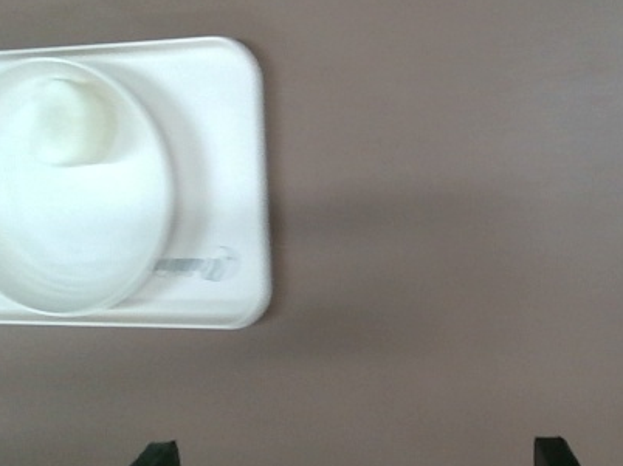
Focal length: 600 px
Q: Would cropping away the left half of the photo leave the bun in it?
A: no
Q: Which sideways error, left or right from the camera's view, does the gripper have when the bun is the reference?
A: right
